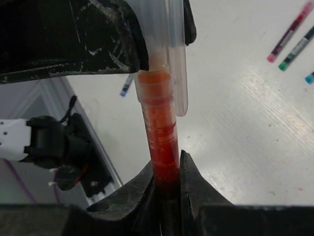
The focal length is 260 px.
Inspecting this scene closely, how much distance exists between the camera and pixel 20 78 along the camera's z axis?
3.62 inches

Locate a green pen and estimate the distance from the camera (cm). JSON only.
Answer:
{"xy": [311, 32], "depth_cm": 39.4}

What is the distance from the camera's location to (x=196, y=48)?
512mm

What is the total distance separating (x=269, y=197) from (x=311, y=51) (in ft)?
0.771

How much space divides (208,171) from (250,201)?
0.274ft

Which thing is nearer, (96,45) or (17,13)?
(96,45)

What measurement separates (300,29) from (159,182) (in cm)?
42.2

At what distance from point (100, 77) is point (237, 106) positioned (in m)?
0.345

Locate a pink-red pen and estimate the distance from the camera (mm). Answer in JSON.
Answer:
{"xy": [294, 25], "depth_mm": 411}

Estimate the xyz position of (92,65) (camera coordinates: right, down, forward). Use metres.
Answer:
(-0.016, -0.013, 0.068)

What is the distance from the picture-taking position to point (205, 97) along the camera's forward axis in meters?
0.475

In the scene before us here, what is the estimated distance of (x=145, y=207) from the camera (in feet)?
0.254

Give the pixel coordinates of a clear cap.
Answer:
(154,19)

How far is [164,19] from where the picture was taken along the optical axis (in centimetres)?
6.3

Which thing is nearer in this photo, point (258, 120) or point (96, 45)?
point (96, 45)

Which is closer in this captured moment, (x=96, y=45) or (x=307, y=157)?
(x=96, y=45)

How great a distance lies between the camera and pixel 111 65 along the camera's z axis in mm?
63

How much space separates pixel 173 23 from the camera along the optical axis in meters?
0.064

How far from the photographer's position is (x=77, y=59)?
72mm

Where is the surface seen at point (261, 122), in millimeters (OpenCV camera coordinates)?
(168, 6, 407)
